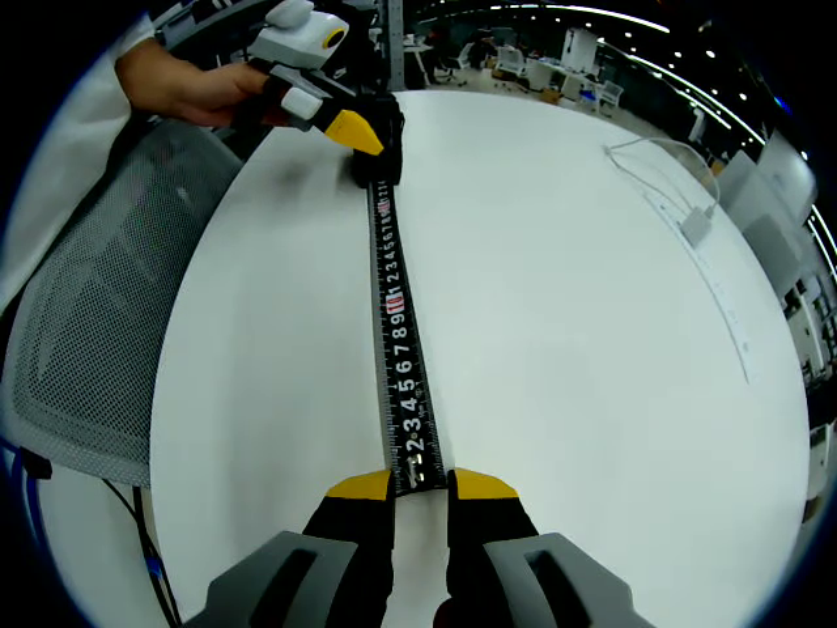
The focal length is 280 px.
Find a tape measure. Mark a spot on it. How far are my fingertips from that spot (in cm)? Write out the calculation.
Where the fingertips would meet: at (430, 459), depth ≈ 12.5 cm
Tape measure: at (408, 419), depth ≈ 12.8 cm
Ahead = object depth - fingertip depth = 12.8 - 12.5 = 0.3 cm
Right of the fingertips ≈ -1.1 cm
Down from the fingertips ≈ -2.0 cm
Distance = sqrt(ahead^2 + right^2 + down^2) = sqrt(0.3^2 + (-1.1)^2 + (-2.0)^2) = 2.3 cm
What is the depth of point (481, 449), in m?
0.129
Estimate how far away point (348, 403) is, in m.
0.139
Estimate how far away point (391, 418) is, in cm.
13.0
